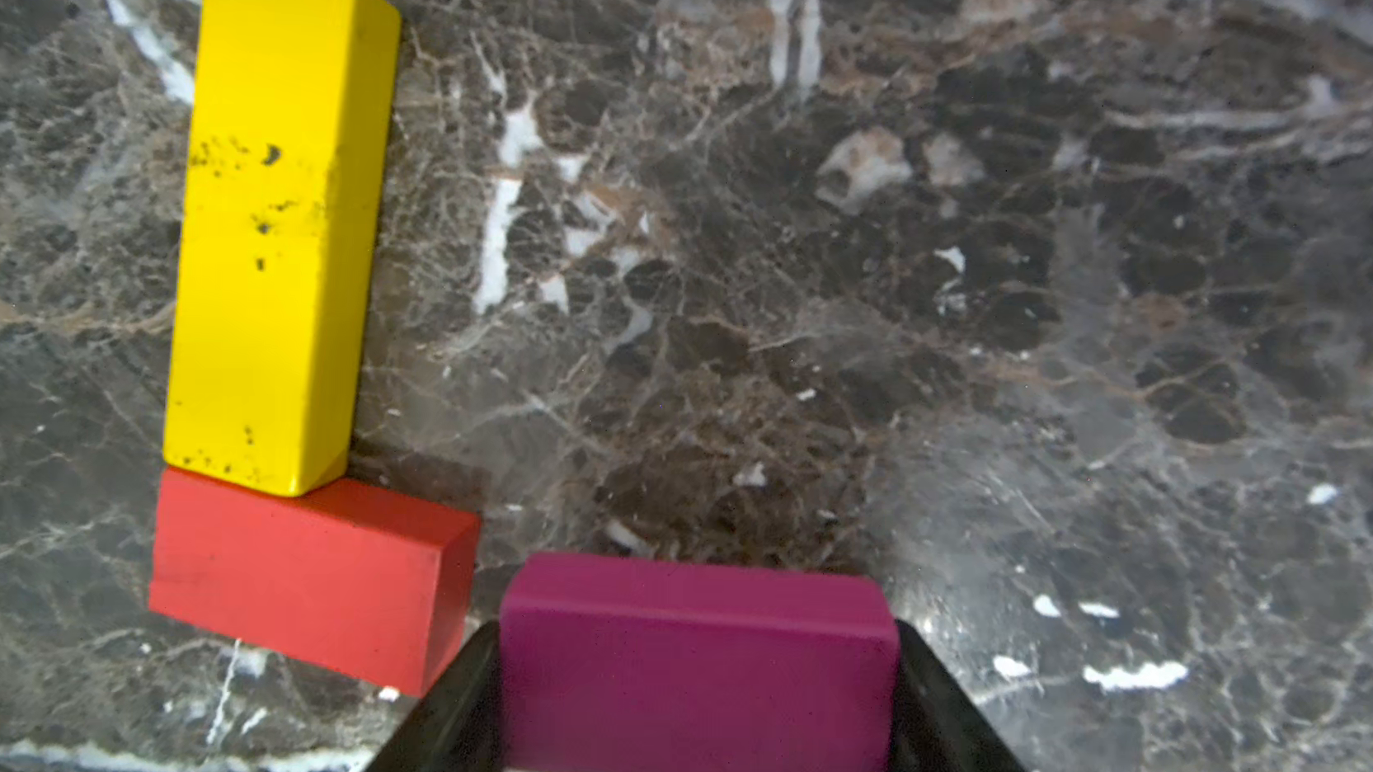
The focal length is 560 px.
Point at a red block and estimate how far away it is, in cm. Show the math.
Position in the image: (331, 575)
Endpoints: (157, 524), (466, 611)
Span in pixels = sqrt((466 - 157)**2 + (611 - 524)**2) = 321 px
Actual span ~ 6.2 cm
Depth = focal length * actual span / span in pixels = 560 * 6.2 / 321 = 10.8 cm
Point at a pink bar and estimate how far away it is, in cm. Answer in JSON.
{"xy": [683, 675], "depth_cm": 8.4}
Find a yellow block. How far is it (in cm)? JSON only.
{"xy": [298, 46], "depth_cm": 9.9}
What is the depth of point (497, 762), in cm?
8.4
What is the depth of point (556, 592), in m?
0.09
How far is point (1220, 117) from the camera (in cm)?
9.5
